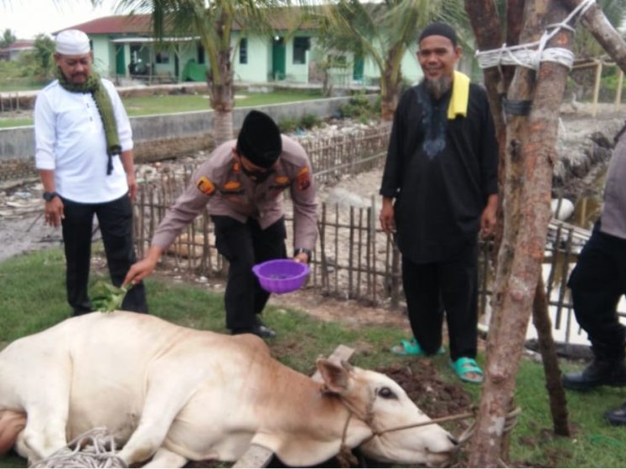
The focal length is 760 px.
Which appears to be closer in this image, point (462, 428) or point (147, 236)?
point (462, 428)

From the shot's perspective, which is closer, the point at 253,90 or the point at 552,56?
the point at 552,56

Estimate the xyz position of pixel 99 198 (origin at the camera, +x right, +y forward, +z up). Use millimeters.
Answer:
(-1503, 5358, 256)

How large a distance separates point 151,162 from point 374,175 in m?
6.36

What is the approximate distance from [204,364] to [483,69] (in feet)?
6.16

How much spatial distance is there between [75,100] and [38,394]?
8.12 ft

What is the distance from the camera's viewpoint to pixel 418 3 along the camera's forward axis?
1248 centimetres

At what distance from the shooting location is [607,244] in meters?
4.31

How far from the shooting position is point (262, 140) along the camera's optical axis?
4237 millimetres

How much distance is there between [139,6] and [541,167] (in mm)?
7884

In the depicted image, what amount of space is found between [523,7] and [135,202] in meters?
5.15

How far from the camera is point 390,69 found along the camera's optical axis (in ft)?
56.7

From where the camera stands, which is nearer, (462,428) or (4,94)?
(462,428)

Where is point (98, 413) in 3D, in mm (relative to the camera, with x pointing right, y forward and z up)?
(-1012, 3594, -844)

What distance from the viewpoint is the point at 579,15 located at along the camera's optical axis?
2940mm

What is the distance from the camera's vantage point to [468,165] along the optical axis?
4597 millimetres

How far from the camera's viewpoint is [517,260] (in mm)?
2761

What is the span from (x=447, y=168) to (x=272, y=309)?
2205 mm

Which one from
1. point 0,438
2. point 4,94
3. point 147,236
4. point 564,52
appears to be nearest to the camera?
point 564,52

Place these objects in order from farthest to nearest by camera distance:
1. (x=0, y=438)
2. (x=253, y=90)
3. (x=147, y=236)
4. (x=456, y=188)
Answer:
1. (x=253, y=90)
2. (x=147, y=236)
3. (x=456, y=188)
4. (x=0, y=438)

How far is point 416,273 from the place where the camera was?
16.1ft

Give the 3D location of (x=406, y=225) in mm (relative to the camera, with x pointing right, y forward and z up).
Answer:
(588, 4780, 55)

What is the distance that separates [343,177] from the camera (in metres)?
14.7
